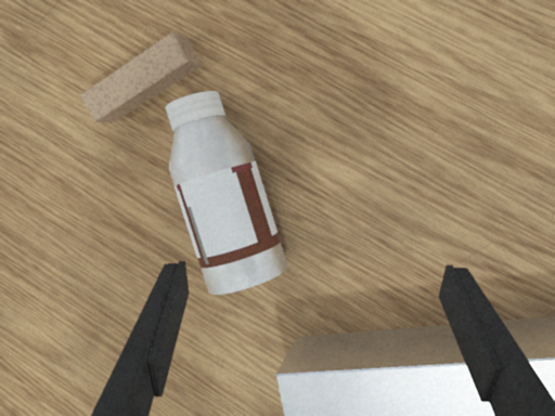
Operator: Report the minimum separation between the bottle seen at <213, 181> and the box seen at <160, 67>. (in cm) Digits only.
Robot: 1.9
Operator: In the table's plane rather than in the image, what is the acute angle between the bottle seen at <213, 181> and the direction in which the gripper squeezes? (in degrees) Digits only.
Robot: 72
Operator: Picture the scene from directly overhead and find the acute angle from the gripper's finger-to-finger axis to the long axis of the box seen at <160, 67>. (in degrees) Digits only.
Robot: 28
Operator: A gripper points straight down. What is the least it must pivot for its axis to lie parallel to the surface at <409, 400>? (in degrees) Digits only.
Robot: 90
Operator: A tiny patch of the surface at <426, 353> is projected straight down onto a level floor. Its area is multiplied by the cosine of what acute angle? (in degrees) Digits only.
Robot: 90
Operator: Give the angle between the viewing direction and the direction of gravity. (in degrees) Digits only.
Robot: 18
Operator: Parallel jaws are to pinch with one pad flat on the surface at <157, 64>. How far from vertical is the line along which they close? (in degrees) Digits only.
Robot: 0
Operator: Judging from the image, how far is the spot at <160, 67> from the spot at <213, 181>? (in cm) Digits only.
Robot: 7.8
